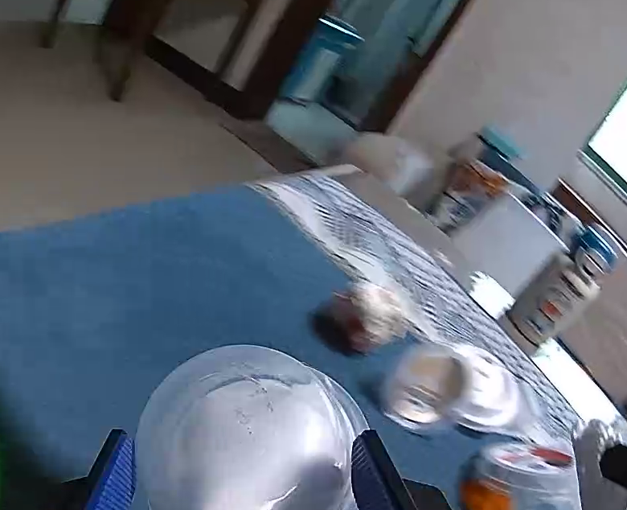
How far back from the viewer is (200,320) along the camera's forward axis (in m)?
0.314

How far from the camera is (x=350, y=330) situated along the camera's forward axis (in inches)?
14.39

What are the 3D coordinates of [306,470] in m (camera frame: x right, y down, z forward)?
(-0.001, 0.049, 0.106)

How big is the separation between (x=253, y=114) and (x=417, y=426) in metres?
2.704

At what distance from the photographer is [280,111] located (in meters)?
3.277

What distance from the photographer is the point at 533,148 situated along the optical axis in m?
2.059

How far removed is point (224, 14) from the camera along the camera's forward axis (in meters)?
2.622

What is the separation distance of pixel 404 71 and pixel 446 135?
0.437 metres

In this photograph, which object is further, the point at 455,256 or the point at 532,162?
the point at 532,162

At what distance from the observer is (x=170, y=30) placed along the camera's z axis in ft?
9.290

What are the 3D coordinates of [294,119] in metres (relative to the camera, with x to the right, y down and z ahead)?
(-0.110, -0.926, 3.300)

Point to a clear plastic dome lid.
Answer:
(247, 467)

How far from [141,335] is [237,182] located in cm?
188.8

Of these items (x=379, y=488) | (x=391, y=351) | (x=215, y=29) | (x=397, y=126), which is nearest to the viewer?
(x=379, y=488)

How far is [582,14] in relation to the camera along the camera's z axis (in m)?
1.807

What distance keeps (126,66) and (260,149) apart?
81.5 cm

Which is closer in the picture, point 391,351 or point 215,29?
point 391,351

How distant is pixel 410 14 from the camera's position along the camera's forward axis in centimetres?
397.4
